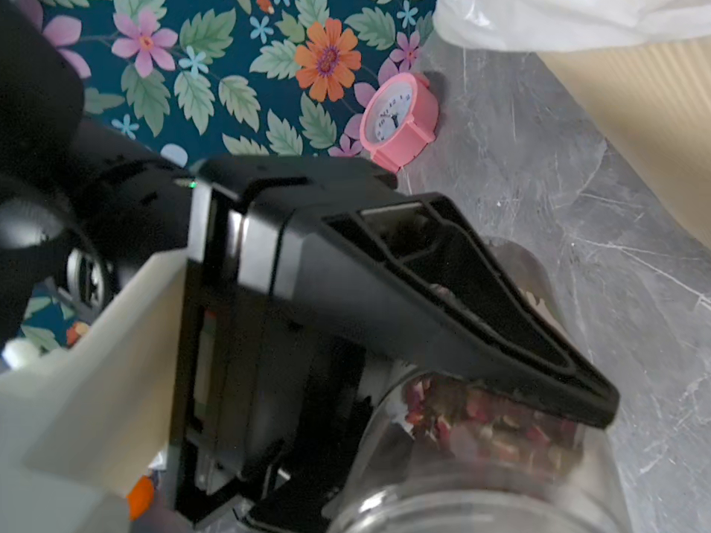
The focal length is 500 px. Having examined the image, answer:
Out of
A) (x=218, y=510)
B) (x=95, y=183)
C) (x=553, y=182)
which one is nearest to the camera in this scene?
(x=218, y=510)

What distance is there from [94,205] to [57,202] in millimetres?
12

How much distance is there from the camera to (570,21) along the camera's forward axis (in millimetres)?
134

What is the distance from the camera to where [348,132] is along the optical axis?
0.83 m

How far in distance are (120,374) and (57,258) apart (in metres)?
0.07

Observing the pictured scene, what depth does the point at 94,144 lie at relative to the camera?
17.2cm

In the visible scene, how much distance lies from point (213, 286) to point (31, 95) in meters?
0.07

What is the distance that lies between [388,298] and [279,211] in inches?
1.18

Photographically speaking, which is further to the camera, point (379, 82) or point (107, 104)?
point (379, 82)

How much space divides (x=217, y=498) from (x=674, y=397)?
312 millimetres

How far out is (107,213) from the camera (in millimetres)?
170

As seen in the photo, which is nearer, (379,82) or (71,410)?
(71,410)

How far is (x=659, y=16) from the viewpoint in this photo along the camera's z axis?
0.11m

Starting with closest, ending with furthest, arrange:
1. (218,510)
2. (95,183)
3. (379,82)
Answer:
(218,510), (95,183), (379,82)

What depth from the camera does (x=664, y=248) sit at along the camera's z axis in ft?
1.18

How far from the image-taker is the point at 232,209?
12.5 centimetres

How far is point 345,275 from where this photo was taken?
11.5cm

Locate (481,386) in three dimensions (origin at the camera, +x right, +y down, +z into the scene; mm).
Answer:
(30, 27, 113)

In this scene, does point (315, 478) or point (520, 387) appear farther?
point (315, 478)

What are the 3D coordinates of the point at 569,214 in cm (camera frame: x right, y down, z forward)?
(20.1, -4.5, 44.2)

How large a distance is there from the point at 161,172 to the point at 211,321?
7.1 centimetres

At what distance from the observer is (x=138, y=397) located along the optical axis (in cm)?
12.2

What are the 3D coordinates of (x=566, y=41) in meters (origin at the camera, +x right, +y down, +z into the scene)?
(0.061, -0.060, 0.141)
